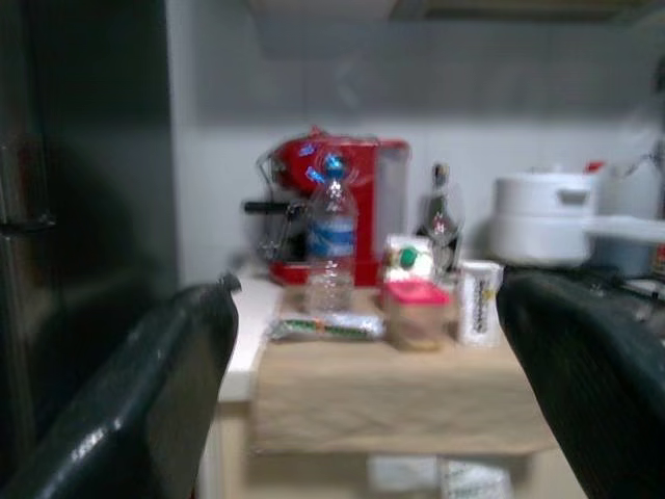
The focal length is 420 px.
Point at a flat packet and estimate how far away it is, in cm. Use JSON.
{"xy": [327, 329], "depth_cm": 50.5}
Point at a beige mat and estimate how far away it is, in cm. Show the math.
Position in the image: (384, 400)
Edges: (402, 352), (402, 452)
Size in pixels = 452 - 352 = 100 px
True size ~ 10.2 cm
Distance = focal length * true size / size in pixels = 420 * 10.2 / 100 = 42.8 cm
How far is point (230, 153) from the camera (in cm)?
93.9
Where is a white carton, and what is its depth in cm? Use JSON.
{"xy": [477, 303], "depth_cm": 49.5}
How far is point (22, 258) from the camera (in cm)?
40.5
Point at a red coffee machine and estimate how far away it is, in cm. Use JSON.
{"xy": [368, 198], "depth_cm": 76.7}
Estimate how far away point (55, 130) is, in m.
0.449
